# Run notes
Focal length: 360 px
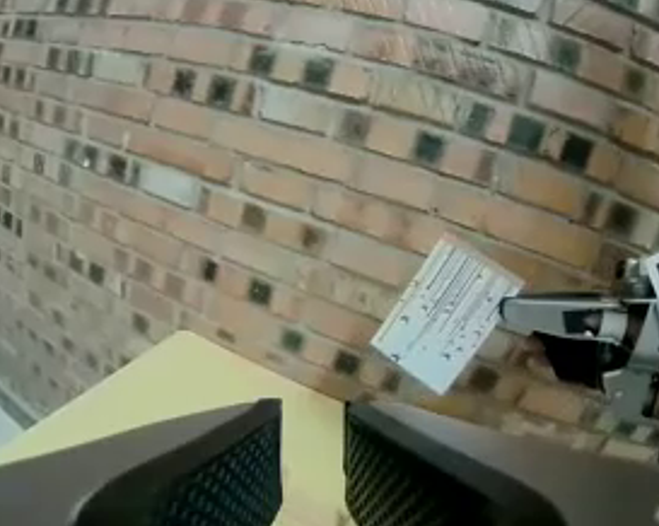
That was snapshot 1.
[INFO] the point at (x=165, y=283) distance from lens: 64.9 centimeters
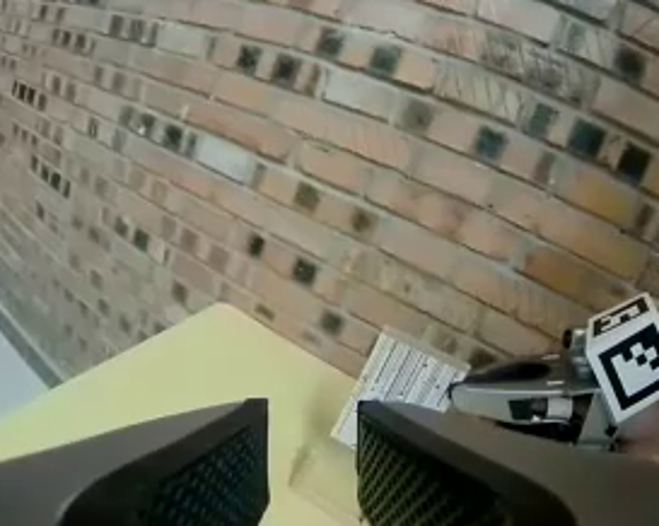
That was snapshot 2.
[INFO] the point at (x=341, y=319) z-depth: 61.4 centimeters
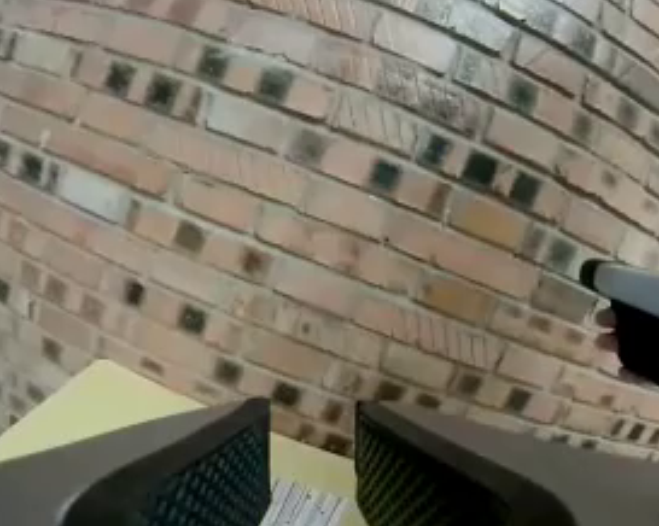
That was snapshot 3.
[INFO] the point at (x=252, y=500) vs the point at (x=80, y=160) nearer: The point at (x=252, y=500)
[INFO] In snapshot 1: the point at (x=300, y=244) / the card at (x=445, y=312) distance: 27.7 centimeters
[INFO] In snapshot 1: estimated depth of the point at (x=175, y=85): 53.7 centimeters
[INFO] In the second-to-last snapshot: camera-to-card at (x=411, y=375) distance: 34.7 centimeters
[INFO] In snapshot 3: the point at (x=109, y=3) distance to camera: 40.8 centimeters
